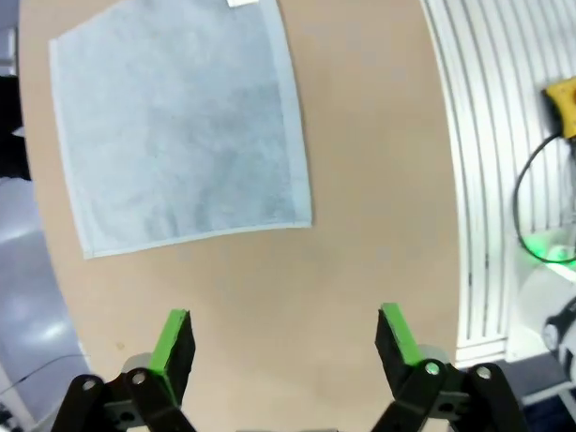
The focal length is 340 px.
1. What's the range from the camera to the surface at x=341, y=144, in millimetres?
The depth is 348 mm.
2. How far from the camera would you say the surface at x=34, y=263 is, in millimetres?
1686 mm from the camera.
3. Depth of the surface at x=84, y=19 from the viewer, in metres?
Estimated at 0.367 m.
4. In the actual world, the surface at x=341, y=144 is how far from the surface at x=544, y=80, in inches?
~14.6 in
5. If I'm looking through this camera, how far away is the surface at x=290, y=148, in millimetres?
Maybe 357 mm.
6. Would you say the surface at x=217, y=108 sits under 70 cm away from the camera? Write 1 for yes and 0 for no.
1
